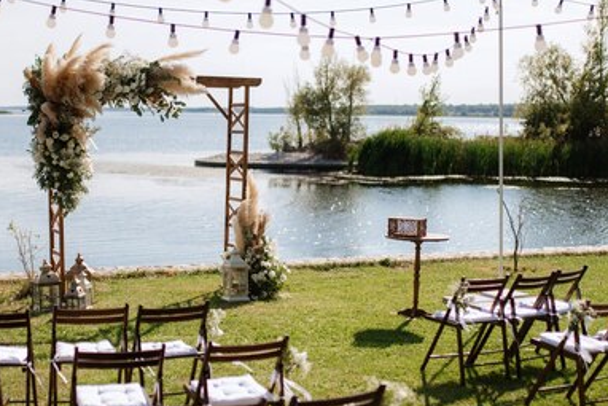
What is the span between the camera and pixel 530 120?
170ft

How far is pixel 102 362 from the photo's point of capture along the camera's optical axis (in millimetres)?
6275

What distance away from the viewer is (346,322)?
11.2 m

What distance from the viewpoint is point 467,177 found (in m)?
44.9

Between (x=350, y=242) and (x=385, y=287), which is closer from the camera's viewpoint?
(x=385, y=287)

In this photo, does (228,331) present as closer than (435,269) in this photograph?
Yes

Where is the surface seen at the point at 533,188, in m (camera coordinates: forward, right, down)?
(41.48, 9.76, -0.60)

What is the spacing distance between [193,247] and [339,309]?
11.4m

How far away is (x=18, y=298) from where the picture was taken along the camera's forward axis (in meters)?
12.7

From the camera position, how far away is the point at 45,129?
11.8 metres

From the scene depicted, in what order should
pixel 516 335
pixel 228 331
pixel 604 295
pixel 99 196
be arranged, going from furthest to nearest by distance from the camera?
1. pixel 99 196
2. pixel 604 295
3. pixel 228 331
4. pixel 516 335

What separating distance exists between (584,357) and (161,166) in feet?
184

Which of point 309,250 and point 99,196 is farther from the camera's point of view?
point 99,196

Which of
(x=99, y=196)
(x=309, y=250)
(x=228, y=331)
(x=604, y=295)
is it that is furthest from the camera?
(x=99, y=196)

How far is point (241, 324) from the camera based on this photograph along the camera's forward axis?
11.1m

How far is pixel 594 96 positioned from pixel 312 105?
16918 mm

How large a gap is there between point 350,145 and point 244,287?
44.0 meters

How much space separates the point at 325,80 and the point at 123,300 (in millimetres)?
46610

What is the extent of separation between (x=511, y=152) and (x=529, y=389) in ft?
127

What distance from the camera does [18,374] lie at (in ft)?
28.6

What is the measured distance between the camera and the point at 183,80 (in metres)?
12.3

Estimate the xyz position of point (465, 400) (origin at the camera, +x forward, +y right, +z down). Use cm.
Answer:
(816, 136, 166)

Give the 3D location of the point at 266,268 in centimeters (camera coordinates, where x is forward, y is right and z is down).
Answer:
(1280, -49, 86)
